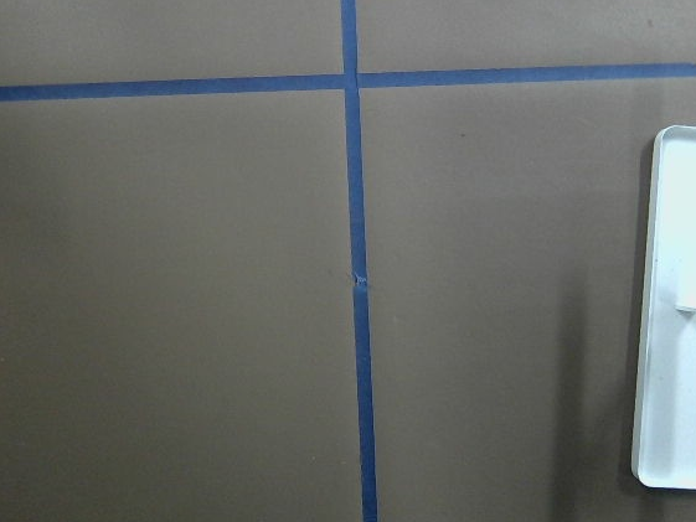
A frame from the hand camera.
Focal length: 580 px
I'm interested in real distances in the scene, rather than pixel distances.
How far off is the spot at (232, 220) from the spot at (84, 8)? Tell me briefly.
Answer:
Around 0.170 m.
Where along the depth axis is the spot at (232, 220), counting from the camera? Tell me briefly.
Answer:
0.380 m or so.
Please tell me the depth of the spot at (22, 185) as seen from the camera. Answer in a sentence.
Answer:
The camera is 0.373 m from the spot at (22, 185).
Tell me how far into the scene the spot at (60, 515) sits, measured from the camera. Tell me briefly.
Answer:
Around 0.378 m.
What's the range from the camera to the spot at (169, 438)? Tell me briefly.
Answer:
Approximately 0.381 m.
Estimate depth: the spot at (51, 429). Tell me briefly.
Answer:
Around 0.377 m.
